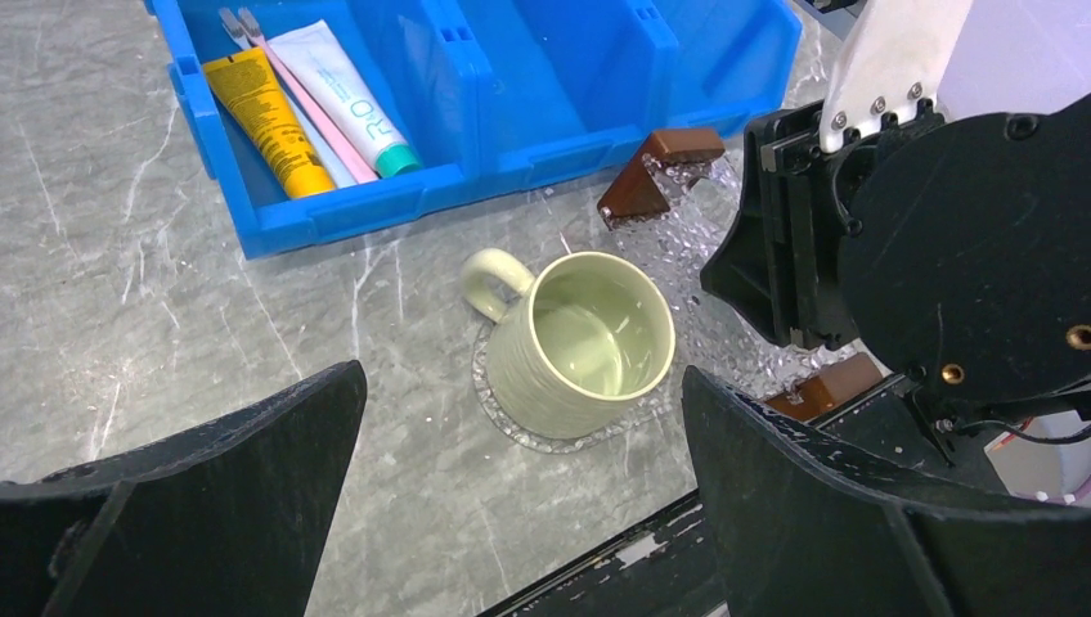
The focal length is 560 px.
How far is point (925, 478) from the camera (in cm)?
7.7
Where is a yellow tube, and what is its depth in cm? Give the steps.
Position in the image: (239, 76)
Edges: (248, 137), (293, 113)
Size in the image = √((293 − 248)² + (137 − 113)²) = 51 px
Actual size ≈ 3.3 cm
Depth = focal length × actual size ÷ size in the image = 560 × 3.3 ÷ 51 = 36.2 cm
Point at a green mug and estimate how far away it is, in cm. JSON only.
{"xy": [580, 343], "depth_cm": 40.4}
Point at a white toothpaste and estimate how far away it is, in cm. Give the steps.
Position in the image: (308, 50)
Edges: (328, 114), (367, 87)
Size in the image = √((367 − 328)² + (114 − 87)²) = 47 px
Actual size ≈ 3.5 cm
Depth = focal length × actual size ÷ size in the image = 560 × 3.5 ÷ 47 = 41.7 cm
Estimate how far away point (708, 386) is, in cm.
12.6
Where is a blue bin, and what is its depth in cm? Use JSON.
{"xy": [528, 86], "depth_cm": 48.9}
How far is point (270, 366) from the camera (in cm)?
33.9
